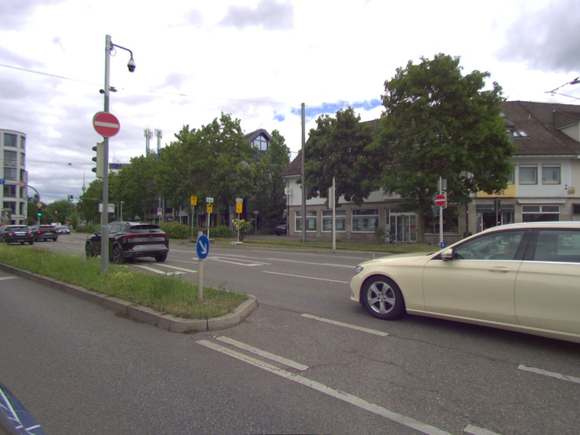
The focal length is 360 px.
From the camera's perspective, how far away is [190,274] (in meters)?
10.6

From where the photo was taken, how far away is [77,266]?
9715mm

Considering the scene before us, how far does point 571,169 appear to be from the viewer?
88.8ft

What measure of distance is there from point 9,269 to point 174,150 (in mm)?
37589

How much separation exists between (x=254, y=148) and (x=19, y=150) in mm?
63090

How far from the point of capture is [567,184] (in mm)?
26973

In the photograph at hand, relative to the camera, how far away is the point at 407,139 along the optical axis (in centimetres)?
2132

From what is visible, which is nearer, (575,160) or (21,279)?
(21,279)

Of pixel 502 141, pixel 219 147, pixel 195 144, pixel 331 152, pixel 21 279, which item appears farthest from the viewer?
pixel 219 147

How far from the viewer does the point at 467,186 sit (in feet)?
72.9

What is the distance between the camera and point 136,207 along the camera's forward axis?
7157 cm

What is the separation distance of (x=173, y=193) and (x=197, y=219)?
552cm

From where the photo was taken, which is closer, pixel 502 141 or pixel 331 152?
pixel 502 141

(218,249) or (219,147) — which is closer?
(218,249)

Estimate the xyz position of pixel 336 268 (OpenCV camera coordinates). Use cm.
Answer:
(157, 167, 1219)

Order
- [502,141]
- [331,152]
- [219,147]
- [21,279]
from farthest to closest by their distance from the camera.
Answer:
1. [219,147]
2. [331,152]
3. [502,141]
4. [21,279]

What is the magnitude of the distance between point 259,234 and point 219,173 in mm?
9454

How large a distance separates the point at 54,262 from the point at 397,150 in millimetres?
19184

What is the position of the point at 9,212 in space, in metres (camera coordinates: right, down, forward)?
(-50.95, -0.91, 65.76)

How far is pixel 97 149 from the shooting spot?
29.2ft

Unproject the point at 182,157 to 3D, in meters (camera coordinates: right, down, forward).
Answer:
(-12.27, -6.64, 41.26)

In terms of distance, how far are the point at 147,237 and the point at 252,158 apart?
31.2 m

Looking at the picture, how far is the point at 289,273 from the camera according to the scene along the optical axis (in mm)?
10660
